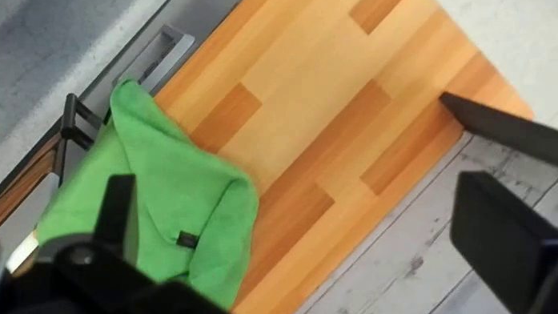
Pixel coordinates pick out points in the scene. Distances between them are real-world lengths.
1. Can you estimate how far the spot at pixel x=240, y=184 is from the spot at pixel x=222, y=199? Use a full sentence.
Measured point to point, the spot at pixel x=222, y=199 and the spot at pixel x=240, y=184 are 2.4 cm apart.
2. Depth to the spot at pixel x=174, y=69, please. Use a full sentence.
From the lens, the spot at pixel x=174, y=69 is about 50.7 cm away.
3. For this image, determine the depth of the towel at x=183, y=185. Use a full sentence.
From the lens, the towel at x=183, y=185 is about 50.9 cm away.
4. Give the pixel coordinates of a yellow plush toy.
I can't spot any yellow plush toy.
